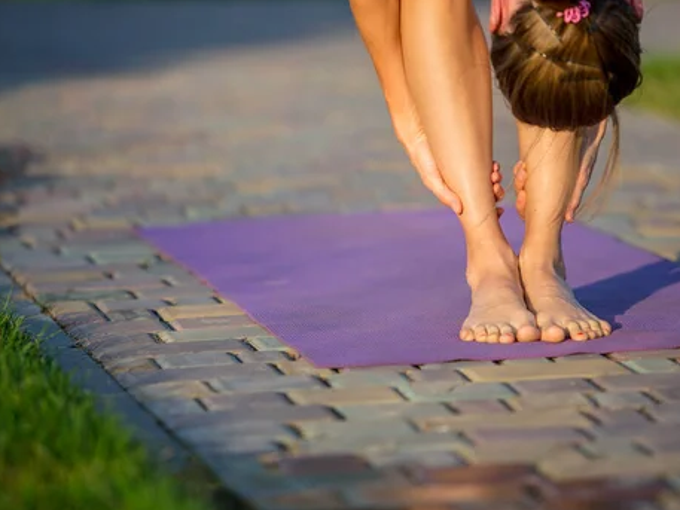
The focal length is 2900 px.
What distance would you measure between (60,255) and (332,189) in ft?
6.20

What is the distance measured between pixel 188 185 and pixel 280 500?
5536 mm

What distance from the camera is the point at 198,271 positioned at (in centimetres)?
777

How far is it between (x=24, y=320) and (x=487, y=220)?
1.13m

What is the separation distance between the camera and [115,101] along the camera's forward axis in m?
13.8

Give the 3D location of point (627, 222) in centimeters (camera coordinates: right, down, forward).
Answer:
(88, -10, 885)

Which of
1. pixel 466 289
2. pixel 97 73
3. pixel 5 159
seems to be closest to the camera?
pixel 466 289

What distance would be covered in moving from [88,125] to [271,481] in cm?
783

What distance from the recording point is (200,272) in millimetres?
7736

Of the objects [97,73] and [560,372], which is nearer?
[560,372]

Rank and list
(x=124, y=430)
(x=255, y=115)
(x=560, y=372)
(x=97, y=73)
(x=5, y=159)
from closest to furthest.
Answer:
(x=124, y=430) < (x=560, y=372) < (x=5, y=159) < (x=255, y=115) < (x=97, y=73)

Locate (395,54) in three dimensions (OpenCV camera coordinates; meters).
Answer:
(0.13, -0.47, 6.85)

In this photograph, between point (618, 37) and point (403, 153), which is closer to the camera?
point (618, 37)

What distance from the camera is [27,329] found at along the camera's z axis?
665 centimetres

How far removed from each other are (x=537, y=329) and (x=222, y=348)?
0.70 m

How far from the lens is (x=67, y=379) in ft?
18.4

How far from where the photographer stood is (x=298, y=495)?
15.4 ft

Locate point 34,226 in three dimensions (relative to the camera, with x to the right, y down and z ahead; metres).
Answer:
(-0.93, -0.09, 8.85)

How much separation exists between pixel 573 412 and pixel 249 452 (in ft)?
2.39

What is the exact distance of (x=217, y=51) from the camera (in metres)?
17.3

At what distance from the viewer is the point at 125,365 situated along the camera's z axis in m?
6.16

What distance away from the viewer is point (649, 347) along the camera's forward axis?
6.28 meters

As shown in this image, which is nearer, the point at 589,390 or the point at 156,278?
the point at 589,390
